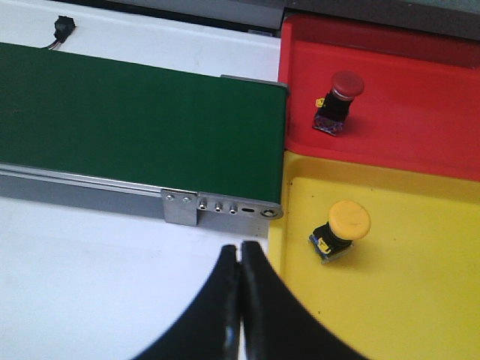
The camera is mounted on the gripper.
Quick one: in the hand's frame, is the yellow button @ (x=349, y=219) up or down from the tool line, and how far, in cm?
Down: 8.4cm.
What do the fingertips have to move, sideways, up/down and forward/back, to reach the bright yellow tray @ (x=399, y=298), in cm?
Right: 15.6cm; down: 17.6cm; forward: 20.5cm.
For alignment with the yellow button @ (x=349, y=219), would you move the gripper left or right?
Right.
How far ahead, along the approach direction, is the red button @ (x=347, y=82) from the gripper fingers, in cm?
32.5cm.
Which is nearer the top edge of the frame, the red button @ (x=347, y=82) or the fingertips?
The red button @ (x=347, y=82).
